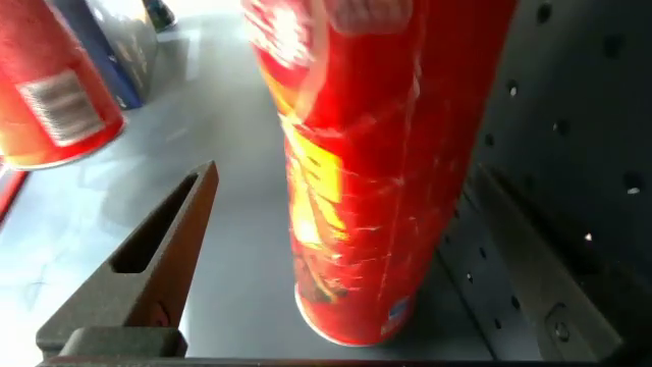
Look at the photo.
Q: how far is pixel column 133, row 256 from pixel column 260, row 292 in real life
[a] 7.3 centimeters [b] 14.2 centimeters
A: b
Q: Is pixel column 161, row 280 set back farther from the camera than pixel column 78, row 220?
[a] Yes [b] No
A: b
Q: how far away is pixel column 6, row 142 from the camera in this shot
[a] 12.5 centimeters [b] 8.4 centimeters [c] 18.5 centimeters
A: c
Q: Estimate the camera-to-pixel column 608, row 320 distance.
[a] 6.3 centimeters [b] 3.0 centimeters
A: a
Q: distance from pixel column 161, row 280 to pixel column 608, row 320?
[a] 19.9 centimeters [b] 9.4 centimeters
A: b
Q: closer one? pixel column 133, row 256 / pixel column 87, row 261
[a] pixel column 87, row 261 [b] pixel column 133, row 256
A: b
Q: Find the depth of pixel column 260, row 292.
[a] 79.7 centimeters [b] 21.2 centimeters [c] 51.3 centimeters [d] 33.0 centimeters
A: b
